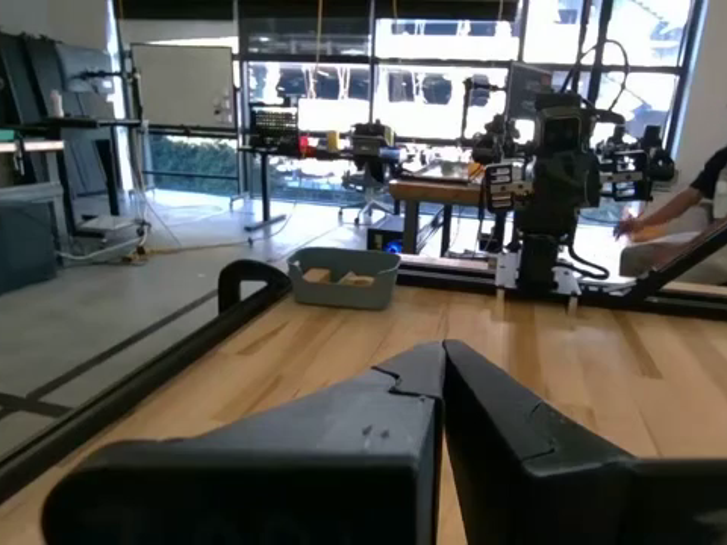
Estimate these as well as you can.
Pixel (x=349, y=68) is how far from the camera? Approximately 448 centimeters.
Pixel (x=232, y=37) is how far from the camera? Approximately 467 centimeters.
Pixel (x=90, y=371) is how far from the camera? Approximately 224 centimeters.
